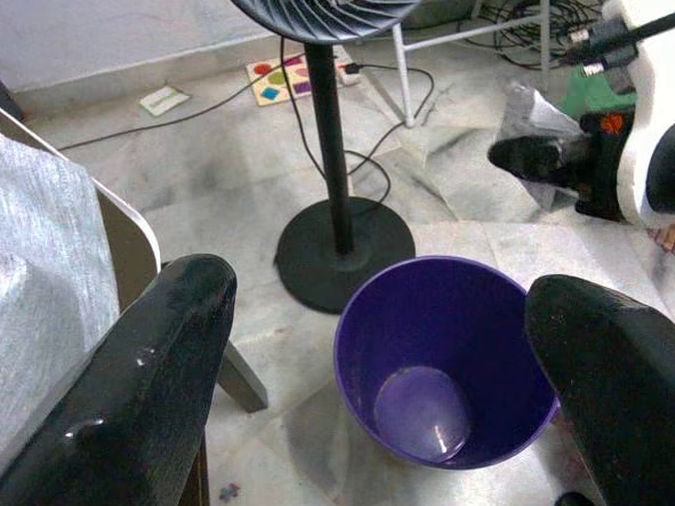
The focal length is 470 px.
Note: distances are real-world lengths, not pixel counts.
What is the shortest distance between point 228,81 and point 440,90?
586 millimetres

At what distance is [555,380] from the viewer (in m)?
0.089

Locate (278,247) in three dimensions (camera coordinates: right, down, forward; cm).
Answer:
(-12.4, -1.1, 98.0)

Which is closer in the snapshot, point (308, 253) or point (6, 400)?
point (6, 400)

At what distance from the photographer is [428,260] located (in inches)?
24.07

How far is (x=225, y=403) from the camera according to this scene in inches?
32.59

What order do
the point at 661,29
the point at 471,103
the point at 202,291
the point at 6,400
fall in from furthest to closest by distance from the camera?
the point at 471,103
the point at 661,29
the point at 6,400
the point at 202,291

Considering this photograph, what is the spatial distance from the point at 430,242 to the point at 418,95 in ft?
1.561

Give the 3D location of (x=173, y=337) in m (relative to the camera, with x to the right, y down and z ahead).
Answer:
(-0.024, 0.012, 0.069)

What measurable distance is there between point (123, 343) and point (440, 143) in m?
1.144

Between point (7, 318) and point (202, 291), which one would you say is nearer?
point (202, 291)

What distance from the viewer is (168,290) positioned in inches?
3.20

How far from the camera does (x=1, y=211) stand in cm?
20.7

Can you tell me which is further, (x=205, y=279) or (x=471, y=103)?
(x=471, y=103)

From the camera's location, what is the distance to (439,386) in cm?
80.3

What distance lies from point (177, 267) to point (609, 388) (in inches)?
3.15

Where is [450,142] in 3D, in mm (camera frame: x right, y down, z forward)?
(278, -272, 1140)

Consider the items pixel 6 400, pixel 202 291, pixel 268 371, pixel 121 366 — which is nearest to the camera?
pixel 121 366

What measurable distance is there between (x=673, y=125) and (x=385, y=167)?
2.957 ft

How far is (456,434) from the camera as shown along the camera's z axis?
75.4cm

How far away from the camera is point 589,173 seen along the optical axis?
25.5 cm

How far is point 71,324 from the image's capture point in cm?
19.9

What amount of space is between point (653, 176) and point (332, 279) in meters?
0.730
